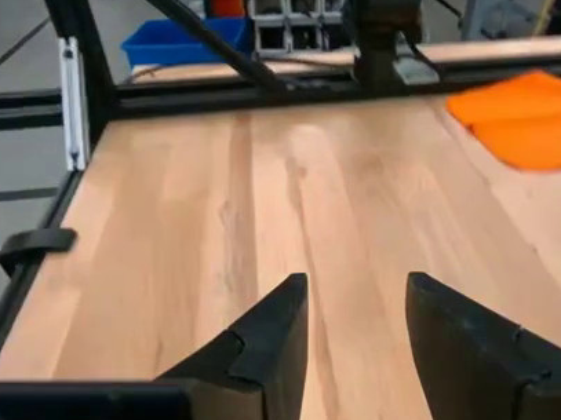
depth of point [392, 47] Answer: Maybe 572 mm.
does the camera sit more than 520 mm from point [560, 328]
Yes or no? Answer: No.
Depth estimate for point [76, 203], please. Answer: Approximately 467 mm.
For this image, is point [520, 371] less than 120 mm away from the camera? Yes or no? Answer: Yes.
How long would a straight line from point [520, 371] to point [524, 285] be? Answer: I get 327 mm.
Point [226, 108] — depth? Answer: 599 mm, roughly.
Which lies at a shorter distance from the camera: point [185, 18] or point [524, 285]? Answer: I'd say point [524, 285].
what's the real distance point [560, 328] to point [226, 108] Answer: It comes to 457 mm.
